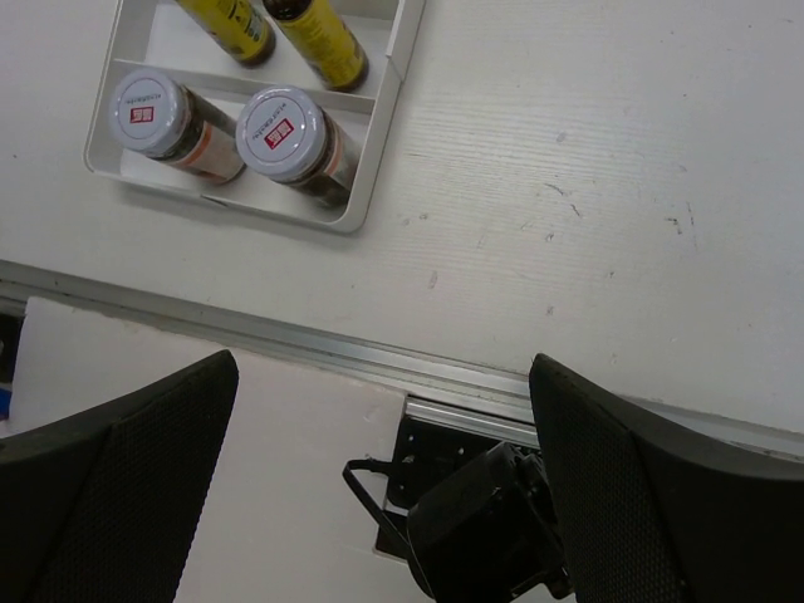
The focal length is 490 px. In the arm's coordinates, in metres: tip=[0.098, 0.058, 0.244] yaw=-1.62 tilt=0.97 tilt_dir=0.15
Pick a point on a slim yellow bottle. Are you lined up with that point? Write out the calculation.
Slim yellow bottle: at (235, 25)
Going straight down, the gripper lands at: (481, 348)
Error right in the image ≈ -0.186 m
Error up in the image ≈ 0.251 m
Image right, in the arm's axes = (cos(yaw), sin(yaw)) = (cos(-1.62), sin(-1.62)) = (-0.049, -0.999)
Image up, in the arm's axes = (-sin(yaw), cos(yaw)) = (0.999, -0.049)
Move = error right · image right + error up · image up = -0.186 · (-0.049, -0.999) + 0.251 · (0.999, -0.049) = (0.260, 0.174) m
New position = tip + move = (0.098, 0.058) + (0.260, 0.174) = (0.358, 0.232) m
Distance to move = √(0.260² + 0.174²) = 0.313 m
Lined up (within 0.02 m)? 0.313 ≥ 0.02, so no
